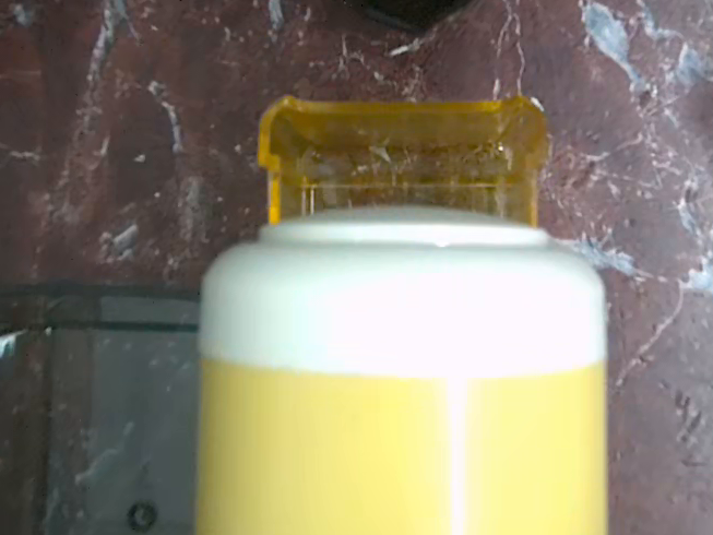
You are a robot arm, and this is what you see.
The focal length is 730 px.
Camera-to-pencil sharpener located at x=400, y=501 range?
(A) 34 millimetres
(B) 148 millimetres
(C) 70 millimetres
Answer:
C
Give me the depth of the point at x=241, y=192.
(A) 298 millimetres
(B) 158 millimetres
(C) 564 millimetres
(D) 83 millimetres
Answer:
B
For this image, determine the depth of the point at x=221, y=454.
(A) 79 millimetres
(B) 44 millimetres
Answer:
A
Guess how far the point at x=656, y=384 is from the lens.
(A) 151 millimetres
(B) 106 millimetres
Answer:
A
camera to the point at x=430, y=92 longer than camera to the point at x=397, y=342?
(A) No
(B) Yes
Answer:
B
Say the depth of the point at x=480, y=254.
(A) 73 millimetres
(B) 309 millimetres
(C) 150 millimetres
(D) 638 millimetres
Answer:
A
